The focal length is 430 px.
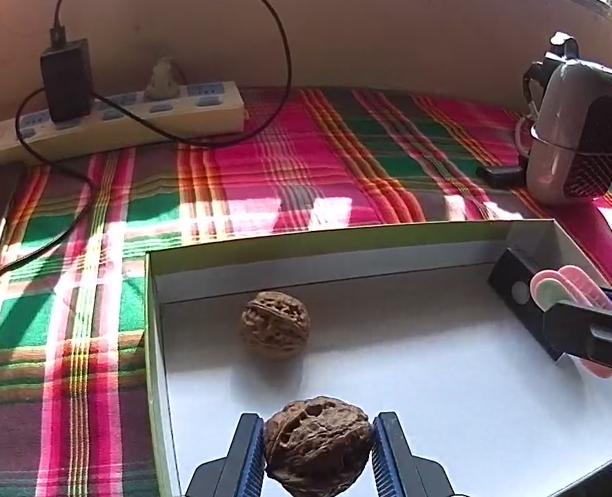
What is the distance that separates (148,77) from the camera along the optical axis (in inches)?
16.30

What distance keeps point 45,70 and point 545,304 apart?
0.382 meters

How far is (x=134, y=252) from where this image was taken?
9.07 inches

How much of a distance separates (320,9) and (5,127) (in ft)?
1.123

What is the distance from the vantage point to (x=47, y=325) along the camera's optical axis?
0.187m

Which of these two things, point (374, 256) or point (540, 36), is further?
point (540, 36)

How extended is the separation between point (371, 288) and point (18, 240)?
0.227m

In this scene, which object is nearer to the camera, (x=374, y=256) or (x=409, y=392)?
(x=409, y=392)

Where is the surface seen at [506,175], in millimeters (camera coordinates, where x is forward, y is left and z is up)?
(347, -177, 71)

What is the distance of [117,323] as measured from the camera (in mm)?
193

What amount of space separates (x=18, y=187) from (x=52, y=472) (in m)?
0.231

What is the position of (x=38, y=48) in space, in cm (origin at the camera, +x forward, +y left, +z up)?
(35.0, 27.9, 22.5)

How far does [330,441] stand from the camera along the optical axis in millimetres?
98

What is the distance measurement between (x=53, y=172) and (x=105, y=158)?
4.7 centimetres

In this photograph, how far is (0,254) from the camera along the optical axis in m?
0.214

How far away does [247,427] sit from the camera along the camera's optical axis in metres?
0.105

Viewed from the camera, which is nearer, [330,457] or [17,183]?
[330,457]

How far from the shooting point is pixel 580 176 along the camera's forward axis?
0.300 metres

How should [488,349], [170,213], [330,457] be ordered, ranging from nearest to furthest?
1. [330,457]
2. [488,349]
3. [170,213]

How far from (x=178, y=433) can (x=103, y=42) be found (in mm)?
402

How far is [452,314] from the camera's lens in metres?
0.216

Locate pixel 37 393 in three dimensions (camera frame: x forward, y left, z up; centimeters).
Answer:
(15.9, 12.4, -6.1)

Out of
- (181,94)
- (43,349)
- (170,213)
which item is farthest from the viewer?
(181,94)
